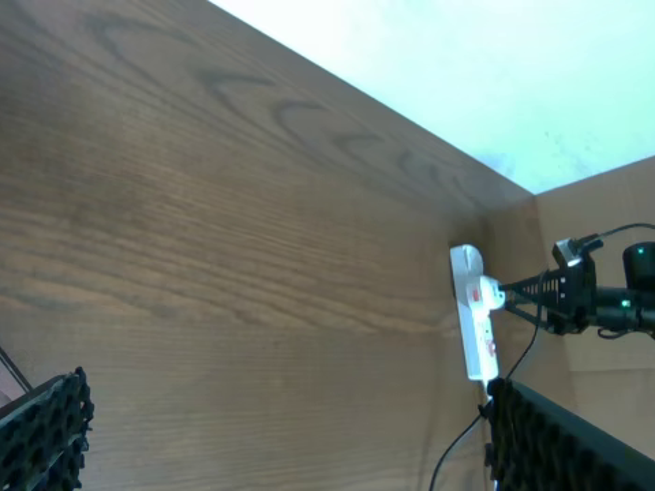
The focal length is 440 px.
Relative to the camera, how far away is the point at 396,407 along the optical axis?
0.54 meters

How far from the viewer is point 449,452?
597 millimetres

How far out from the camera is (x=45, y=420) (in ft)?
0.25

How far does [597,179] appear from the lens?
1.00 meters

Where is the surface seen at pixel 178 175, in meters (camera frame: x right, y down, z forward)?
(-0.137, -0.064, 0.399)

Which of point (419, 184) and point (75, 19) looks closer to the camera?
point (75, 19)

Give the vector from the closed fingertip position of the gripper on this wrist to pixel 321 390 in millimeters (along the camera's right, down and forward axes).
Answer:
(0, 117, 366)

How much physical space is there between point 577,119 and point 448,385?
0.51 metres

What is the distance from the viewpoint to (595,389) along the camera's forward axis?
92.9 cm

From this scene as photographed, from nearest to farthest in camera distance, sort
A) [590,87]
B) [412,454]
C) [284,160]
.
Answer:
[284,160], [412,454], [590,87]

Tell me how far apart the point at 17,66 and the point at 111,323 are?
0.683 feet

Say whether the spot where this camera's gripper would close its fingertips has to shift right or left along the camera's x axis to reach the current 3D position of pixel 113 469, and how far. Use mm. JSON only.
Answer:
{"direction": "left", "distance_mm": 145}

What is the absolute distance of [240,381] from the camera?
39.4 centimetres

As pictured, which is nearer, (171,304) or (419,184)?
(171,304)

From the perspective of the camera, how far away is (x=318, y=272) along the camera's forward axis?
1.646 feet

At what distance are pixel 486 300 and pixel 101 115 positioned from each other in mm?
558

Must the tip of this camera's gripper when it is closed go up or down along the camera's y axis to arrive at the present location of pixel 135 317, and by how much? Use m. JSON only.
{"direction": "down", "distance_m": 0.023}

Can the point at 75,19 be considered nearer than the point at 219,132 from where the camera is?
Yes

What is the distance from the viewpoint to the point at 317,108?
0.57 metres

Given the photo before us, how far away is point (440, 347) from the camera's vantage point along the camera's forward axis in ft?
2.10

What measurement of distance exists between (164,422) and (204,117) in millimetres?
283

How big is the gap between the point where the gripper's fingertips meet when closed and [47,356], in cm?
27.2

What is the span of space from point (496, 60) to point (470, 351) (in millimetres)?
418

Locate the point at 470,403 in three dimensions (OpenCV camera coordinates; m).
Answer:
(0.209, 0.232, 0.664)

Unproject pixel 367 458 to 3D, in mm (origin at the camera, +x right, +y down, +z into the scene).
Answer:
(43, 233, 486)

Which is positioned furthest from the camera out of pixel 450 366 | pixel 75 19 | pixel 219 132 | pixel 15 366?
pixel 450 366

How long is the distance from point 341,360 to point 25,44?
0.41m
